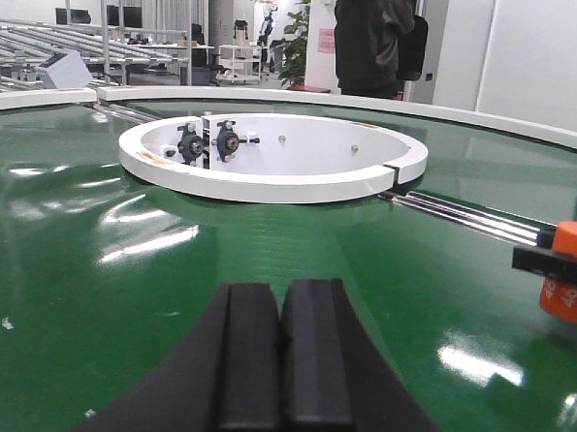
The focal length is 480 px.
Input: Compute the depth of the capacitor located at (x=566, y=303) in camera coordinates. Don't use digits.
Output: Forty-two centimetres.
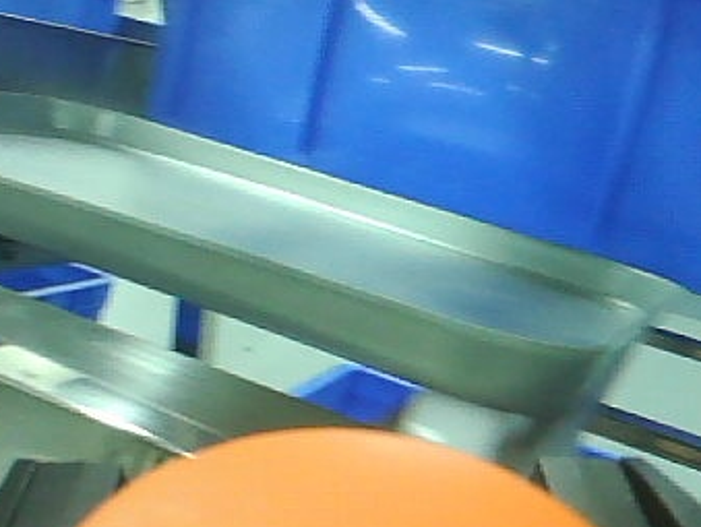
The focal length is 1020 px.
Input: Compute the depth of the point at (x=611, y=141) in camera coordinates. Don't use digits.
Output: Fifty-eight centimetres.
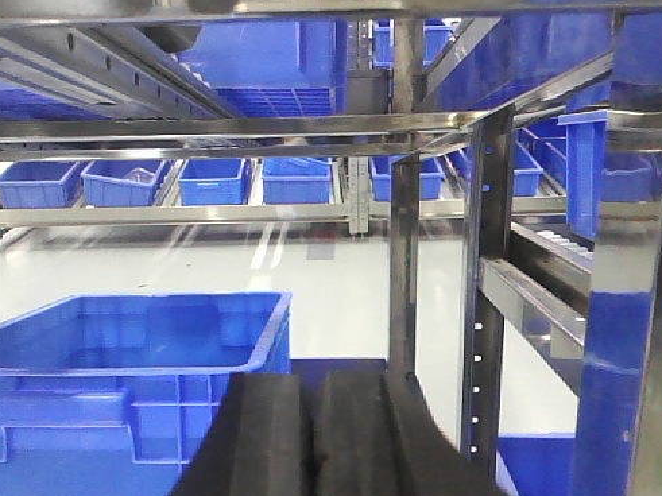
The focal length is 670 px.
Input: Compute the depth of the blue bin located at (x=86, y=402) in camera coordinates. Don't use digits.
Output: Fifty-six centimetres.
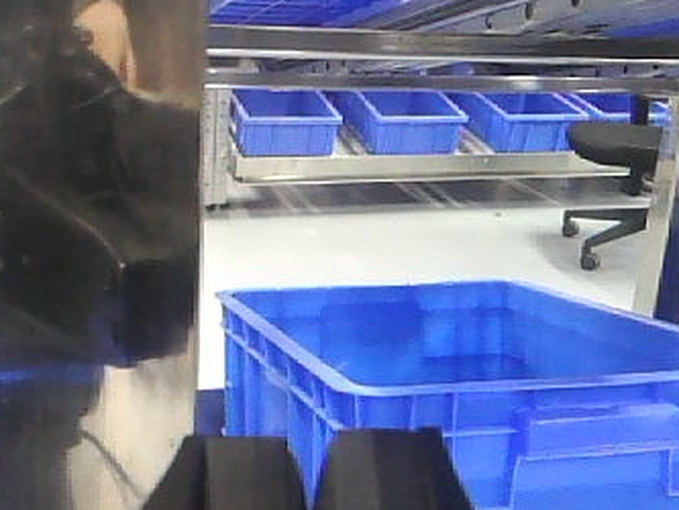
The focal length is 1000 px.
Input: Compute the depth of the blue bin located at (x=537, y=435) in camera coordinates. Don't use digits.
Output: Sixty centimetres.
